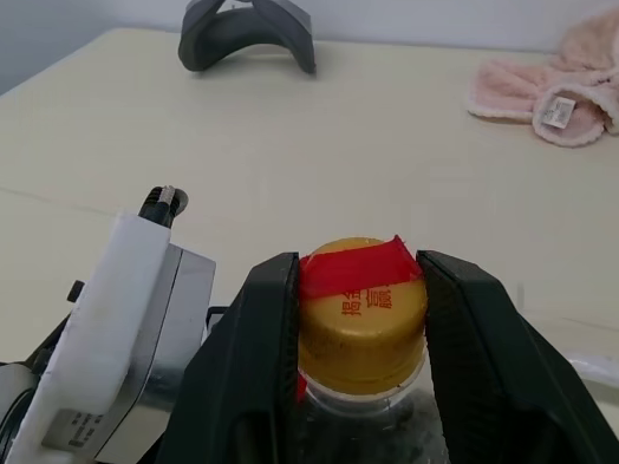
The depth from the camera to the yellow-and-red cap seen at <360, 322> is 3.6 inches.
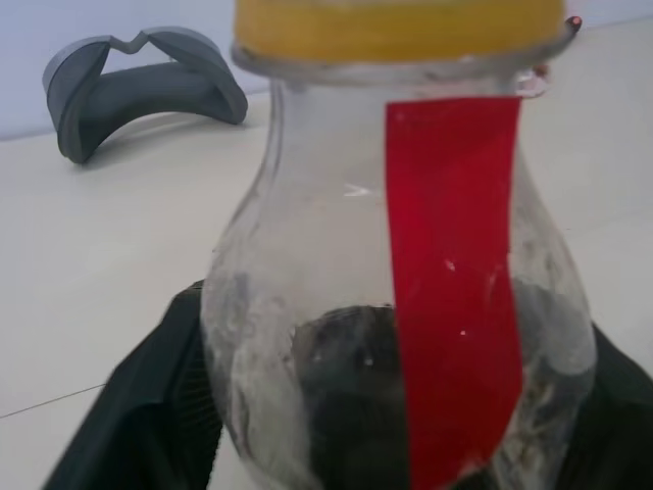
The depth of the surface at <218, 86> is 14.8 inches.
